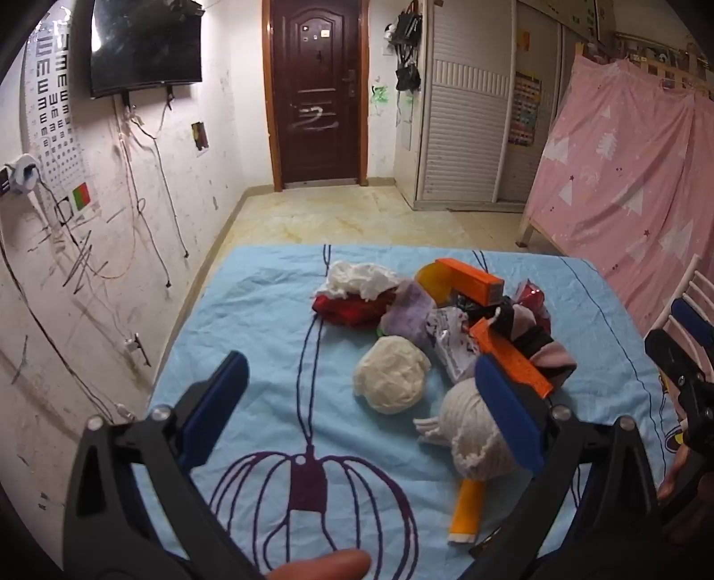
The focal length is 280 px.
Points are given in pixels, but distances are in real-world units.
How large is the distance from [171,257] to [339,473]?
4.420 ft

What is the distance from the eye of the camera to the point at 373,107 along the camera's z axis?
2127 millimetres

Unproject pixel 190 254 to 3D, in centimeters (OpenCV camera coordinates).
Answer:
(-95.2, -15.1, 132.2)

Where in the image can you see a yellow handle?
[467,509]

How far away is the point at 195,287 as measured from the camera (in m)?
1.359

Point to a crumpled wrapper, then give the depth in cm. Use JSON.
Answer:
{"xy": [451, 344], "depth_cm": 19.3}

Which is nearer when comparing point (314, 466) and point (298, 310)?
point (314, 466)

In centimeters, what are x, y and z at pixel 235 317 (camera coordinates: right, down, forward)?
(-13.2, 3.8, 26.7)

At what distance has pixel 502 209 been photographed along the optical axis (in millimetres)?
2257

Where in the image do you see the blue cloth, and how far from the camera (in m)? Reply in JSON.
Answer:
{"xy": [250, 312], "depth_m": 0.274}

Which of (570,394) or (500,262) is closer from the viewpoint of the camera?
(570,394)

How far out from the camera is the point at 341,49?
176.0 cm

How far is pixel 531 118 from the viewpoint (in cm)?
173.8

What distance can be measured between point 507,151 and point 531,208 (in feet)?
2.268

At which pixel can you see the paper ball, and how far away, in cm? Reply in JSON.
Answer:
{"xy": [391, 375], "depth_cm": 18.6}

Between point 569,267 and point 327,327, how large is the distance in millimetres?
382

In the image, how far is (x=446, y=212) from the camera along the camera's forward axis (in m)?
2.193

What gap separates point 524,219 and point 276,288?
1.957m

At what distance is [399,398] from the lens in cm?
17.8

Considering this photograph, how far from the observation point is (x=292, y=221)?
6.680 feet

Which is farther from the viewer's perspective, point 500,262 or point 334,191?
point 334,191
